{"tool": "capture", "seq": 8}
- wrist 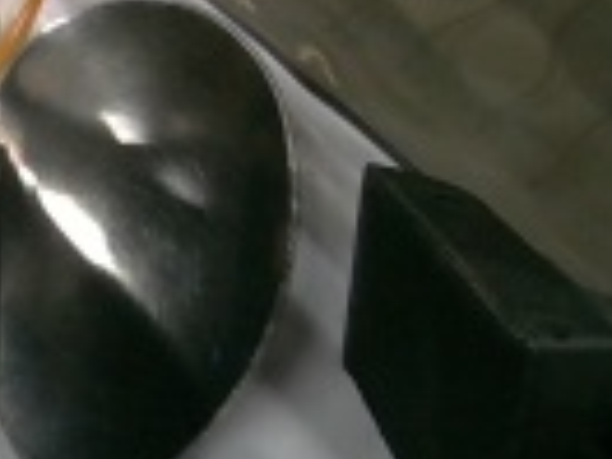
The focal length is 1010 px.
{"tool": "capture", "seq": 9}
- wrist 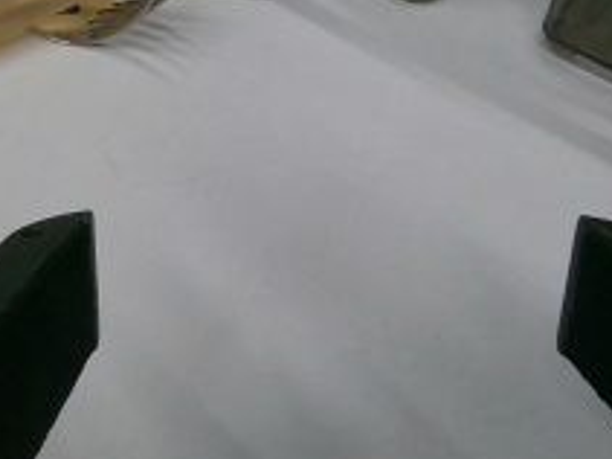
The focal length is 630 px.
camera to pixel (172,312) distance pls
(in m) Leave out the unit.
0.145

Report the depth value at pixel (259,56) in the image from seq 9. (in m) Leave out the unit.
0.200

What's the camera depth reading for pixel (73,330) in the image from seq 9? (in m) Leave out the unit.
0.076

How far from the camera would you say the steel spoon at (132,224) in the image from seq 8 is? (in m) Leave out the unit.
0.093

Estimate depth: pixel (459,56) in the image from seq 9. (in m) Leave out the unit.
0.198

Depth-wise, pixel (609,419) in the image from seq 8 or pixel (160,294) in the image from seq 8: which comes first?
pixel (609,419) in the image from seq 8

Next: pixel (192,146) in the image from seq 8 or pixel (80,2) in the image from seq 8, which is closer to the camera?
pixel (192,146) in the image from seq 8

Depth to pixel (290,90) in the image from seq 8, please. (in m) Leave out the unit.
0.125

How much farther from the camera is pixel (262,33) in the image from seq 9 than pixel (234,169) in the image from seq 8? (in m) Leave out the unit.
0.111

